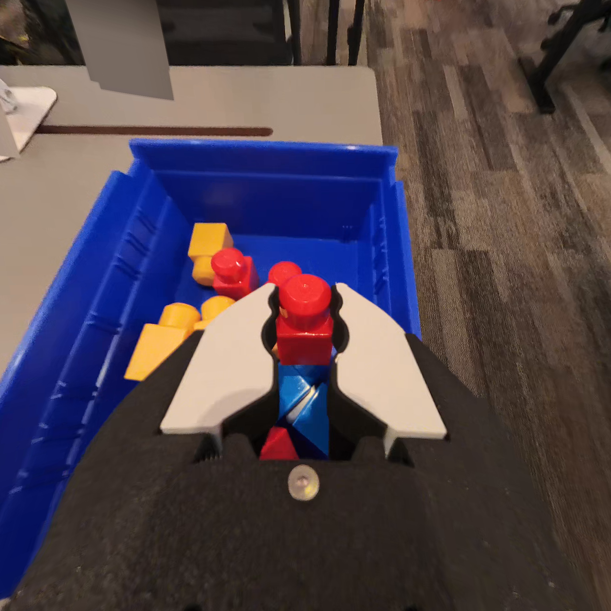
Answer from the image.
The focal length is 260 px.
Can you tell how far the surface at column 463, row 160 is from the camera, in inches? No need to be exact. Approximately 54 in.
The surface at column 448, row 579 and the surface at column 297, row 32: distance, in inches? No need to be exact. The distance is about 54 in.
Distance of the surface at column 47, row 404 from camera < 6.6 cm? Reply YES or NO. NO
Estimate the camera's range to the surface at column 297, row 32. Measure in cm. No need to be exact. It's roughly 93 cm from the lens.
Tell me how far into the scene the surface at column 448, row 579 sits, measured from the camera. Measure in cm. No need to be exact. Its depth is about 4 cm.
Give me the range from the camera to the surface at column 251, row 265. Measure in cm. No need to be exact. 23 cm, roughly.
